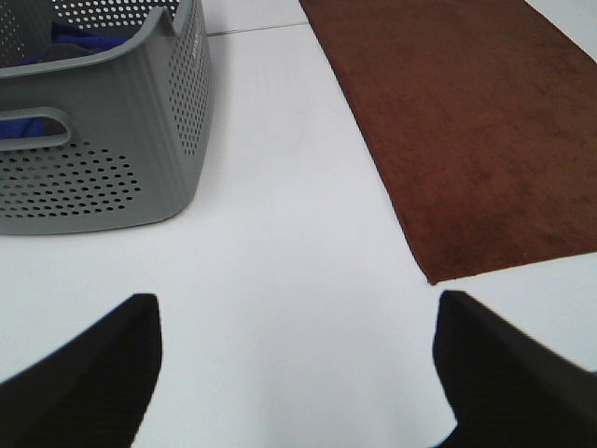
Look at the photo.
farther target (pixel (85, 370), pixel (264, 228)): Pixel (264, 228)
the basket at (113, 159) distance from lens: 37.7cm
pixel (157, 307)-pixel (434, 125) closer to camera: Pixel (157, 307)
range pixel (478, 144) to the basket at (113, 159): 38.0cm
depth at pixel (150, 233): 45.0cm
